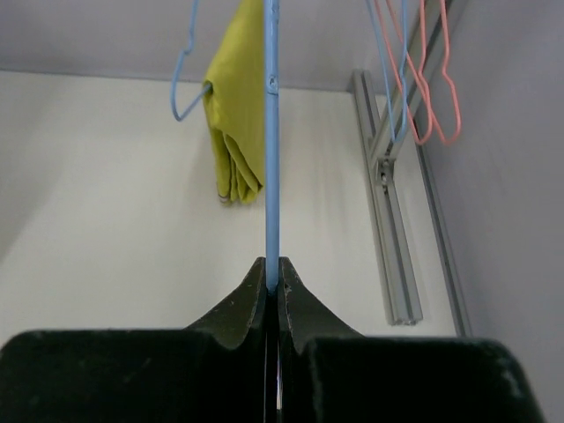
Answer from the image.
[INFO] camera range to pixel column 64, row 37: 79.0 cm
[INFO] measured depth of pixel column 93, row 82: 83.1 cm
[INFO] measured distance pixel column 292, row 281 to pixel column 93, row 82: 92.2 cm
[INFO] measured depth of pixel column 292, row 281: 11.0 cm
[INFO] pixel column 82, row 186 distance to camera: 65.7 cm
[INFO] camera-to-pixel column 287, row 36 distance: 76.4 cm
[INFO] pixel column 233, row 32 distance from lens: 45.6 cm
